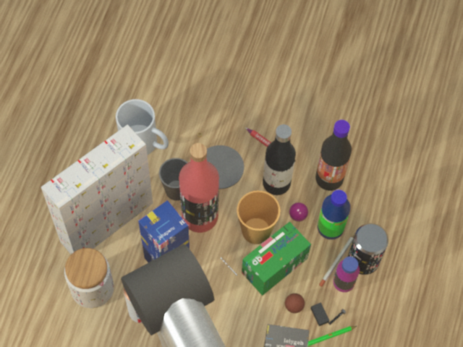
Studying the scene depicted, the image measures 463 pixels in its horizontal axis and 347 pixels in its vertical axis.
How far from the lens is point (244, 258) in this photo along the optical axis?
79.41 inches

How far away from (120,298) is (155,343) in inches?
4.57

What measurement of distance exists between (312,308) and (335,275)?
3.10 inches

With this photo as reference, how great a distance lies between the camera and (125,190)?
200.1 cm

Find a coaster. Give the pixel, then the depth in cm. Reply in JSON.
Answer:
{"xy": [226, 165], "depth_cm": 218.9}

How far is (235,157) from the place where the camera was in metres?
2.20

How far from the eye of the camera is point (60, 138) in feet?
7.26

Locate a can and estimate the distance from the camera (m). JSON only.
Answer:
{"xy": [369, 247], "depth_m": 1.989}

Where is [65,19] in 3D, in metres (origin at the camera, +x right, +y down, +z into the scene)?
(-0.375, -0.349, 2.343)

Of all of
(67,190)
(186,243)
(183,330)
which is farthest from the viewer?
(186,243)

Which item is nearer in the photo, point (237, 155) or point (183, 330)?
point (183, 330)

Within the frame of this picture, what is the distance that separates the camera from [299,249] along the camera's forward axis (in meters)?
2.03

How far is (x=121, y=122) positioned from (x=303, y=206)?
0.42 metres

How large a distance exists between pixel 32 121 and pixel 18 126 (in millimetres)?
33

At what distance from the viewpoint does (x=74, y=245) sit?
2027mm

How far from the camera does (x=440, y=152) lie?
7.271 feet

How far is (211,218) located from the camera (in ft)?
6.83

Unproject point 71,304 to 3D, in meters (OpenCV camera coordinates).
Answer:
(-0.317, 0.260, 2.056)
